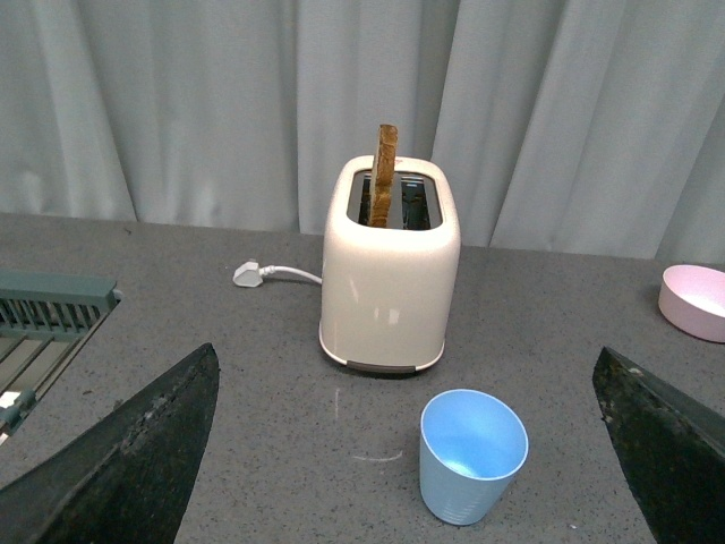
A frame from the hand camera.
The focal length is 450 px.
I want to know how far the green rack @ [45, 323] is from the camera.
58.8 cm
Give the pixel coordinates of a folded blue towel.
not found
